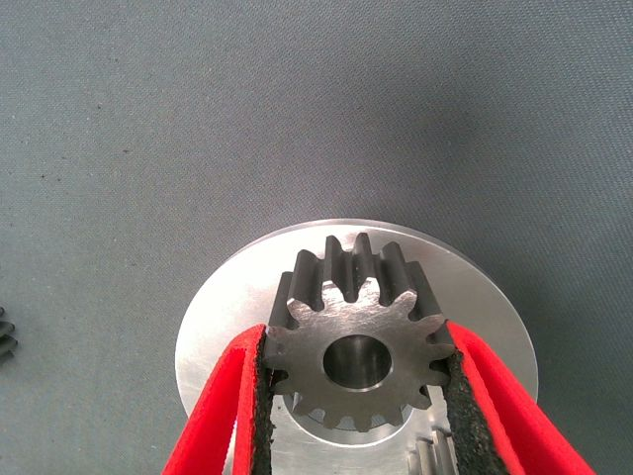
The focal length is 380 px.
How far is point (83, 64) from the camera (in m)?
0.121
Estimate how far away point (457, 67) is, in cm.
10.8
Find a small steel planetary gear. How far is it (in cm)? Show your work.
Location: (366, 326)
Edge pixels: (272, 314), (451, 354)
Span in the image = √((451 − 272)² + (354 − 314)²) = 183 px
Physical span ≈ 3.9 cm
Depth = focal length × physical span / span in the image = 380 × 3.9 / 183 = 8.1 cm
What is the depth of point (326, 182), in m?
0.124
